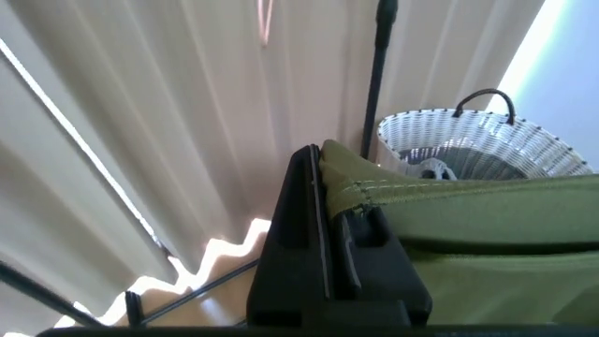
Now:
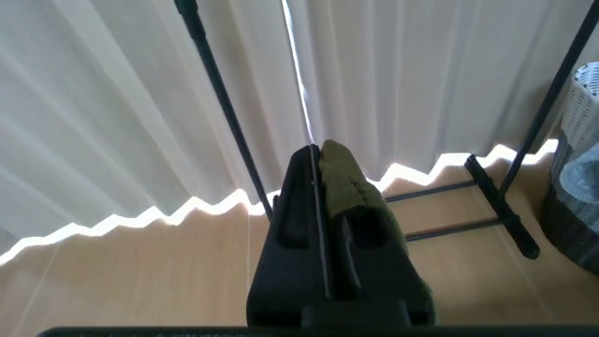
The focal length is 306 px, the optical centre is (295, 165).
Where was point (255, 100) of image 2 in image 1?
[58, 205]
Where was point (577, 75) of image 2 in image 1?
[380, 129]
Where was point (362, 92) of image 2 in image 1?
[191, 173]
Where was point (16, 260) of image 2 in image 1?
out of view
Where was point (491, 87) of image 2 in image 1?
[320, 141]
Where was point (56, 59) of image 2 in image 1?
out of view
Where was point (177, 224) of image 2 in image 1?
out of view
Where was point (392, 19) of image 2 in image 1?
[201, 101]
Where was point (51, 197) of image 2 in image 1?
out of view
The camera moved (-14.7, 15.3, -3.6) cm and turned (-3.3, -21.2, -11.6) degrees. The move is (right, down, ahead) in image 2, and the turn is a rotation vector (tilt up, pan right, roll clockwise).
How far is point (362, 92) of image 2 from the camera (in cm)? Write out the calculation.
Match in image 1: (191, 173)
Lens distortion: small
Without the rotation = (191, 173) rotated by (3.3, 21.2, 11.6) degrees = (309, 146)
Disparity in y = 146 − 92 = 54 px
Pixels from centre = 146 − 165 = -19 px
Depth = (focal length × move down − pixels from centre × move ahead) / disparity = (306 × 15.3 − (-19) × (-3.6)) / 54 = (4681.8 − 68.4) / 54 = 4613.4 / 54 = 85.4 cm
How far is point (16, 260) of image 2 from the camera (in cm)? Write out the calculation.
Match in image 1: out of view, so can't triangulate
Depth ≈ 124.8 cm
